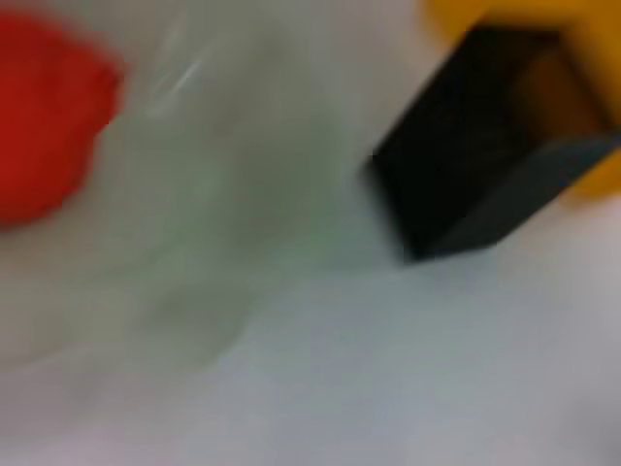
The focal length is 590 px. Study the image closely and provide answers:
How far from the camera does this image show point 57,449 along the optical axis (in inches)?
8.78

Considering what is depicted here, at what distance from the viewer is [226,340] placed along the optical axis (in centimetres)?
26.9

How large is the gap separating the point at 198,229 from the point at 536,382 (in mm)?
203

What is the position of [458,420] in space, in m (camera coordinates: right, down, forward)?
(0.077, 0.092, 0.295)

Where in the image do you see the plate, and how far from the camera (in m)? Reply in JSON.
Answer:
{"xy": [195, 193], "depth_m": 0.303}

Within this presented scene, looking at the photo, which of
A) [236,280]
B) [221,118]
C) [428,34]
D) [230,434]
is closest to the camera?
[230,434]

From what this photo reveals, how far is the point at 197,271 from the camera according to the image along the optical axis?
0.922 feet

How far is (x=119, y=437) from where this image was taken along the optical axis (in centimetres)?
23.3

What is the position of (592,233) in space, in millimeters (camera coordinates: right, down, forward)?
(199, -2, 413)

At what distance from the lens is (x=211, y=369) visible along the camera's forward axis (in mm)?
260

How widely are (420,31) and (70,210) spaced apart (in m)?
0.30

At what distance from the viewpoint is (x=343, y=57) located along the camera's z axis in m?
0.40

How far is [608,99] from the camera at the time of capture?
288 millimetres

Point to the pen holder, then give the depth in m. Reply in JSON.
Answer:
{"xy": [475, 164], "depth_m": 0.288}

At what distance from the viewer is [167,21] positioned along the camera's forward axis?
0.36 m

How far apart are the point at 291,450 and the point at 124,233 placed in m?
0.12

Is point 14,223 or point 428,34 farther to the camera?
point 428,34

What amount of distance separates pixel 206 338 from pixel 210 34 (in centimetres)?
19.6

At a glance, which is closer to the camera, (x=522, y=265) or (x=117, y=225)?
(x=117, y=225)
